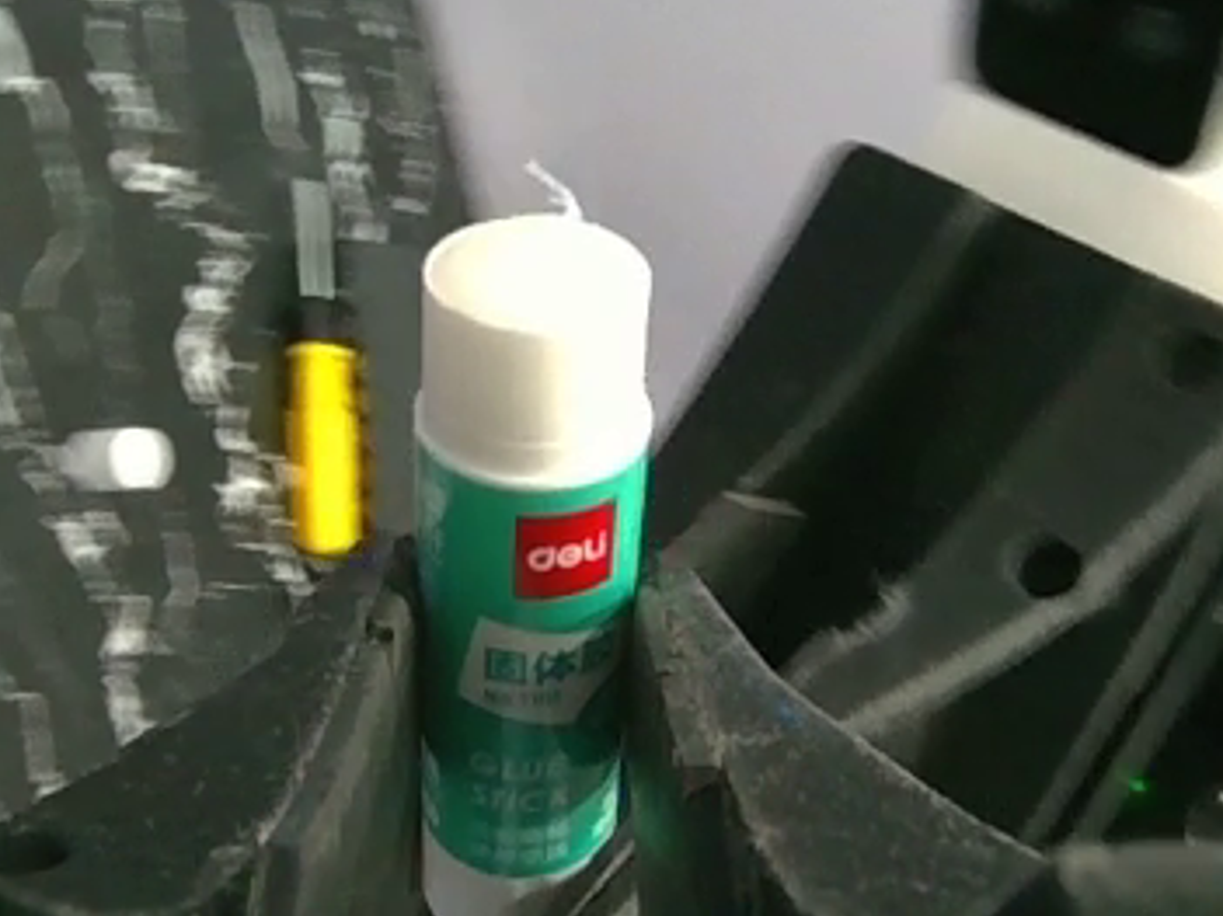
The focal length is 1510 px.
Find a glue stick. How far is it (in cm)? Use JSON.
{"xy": [534, 409], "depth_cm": 11.3}
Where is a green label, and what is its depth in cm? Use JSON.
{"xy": [524, 548], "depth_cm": 12.0}
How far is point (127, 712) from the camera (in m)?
0.500
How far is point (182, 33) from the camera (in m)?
0.554
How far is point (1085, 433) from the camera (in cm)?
18.4
